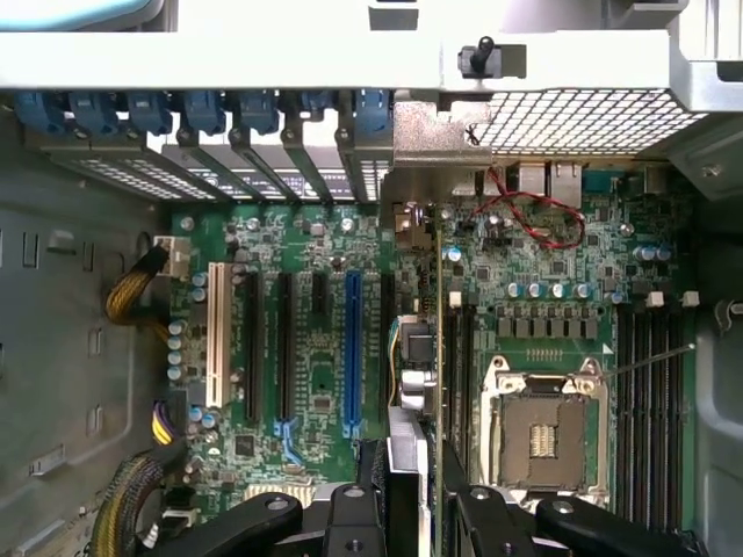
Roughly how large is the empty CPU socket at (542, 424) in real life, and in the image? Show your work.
Physical size ~ 7.8 cm
Endpoints: (480, 423), (609, 426)
Size in the image = sqrt((609 - 480)**2 + (426 - 423)**2) = 129 px
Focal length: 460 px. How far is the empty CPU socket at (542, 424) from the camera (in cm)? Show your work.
Depth = focal length * physical size / size in the image = 460 * 7.8 / 129 = 27.8 cm
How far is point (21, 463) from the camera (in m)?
0.181
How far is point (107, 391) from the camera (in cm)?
23.6
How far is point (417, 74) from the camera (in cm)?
13.1
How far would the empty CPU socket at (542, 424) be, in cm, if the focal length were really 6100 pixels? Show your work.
Depth = focal length * physical size / size in the image = 6100 * 7.8 / 129 = 368.8 cm
